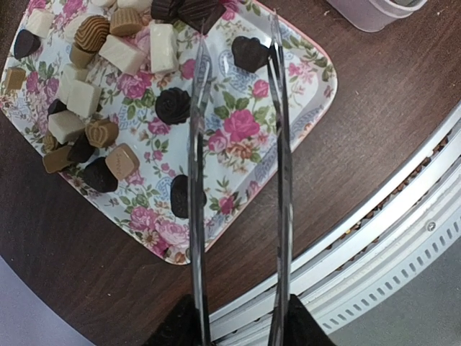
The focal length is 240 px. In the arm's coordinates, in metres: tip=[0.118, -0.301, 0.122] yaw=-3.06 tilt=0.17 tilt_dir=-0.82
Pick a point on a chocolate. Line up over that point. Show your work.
Chocolate: at (173, 101)
Going straight down, the gripper lands at: (253, 203)
Error right in the picture ≈ -0.055 m
Error up in the picture ≈ 0.084 m
Picture right, in the arm's axes = (cos(yaw), sin(yaw)) = (cos(-3.06), sin(-3.06)) = (-0.997, -0.082)
Picture up, in the arm's axes = (-sin(yaw), cos(yaw)) = (0.082, -0.997)
Move = error right · picture right + error up · picture up = -0.055 · (-0.997, -0.082) + 0.084 · (0.082, -0.997) = (0.062, -0.079) m
Goal = tip + move = (0.118, -0.301) + (0.062, -0.079) = (0.180, -0.380) m
Length of the move = √(0.062² + (-0.079)²) = 0.100 m
Lined up before moving (within 0.02 m)? 0.100 ≥ 0.02, so no
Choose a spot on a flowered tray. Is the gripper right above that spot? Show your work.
Flowered tray: at (240, 147)
Going straight down, the gripper lands at: (253, 203)
Error right in the picture ≈ -0.010 m
Error up in the picture ≈ 0.048 m
Picture right, in the arm's axes = (cos(yaw), sin(yaw)) = (cos(-3.06), sin(-3.06)) = (-0.997, -0.082)
Picture up, in the arm's axes = (-sin(yaw), cos(yaw)) = (0.082, -0.997)
Move = error right · picture right + error up · picture up = -0.010 · (-0.997, -0.082) + 0.048 · (0.082, -0.997) = (0.014, -0.047) m
Goal = tip + move = (0.118, -0.301) + (0.014, -0.047) = (0.132, -0.348) m
Length of the move = √(0.014² + (-0.047)²) = 0.049 m
Lined up (within 0.02 m)? 0.049 ≥ 0.02, so no
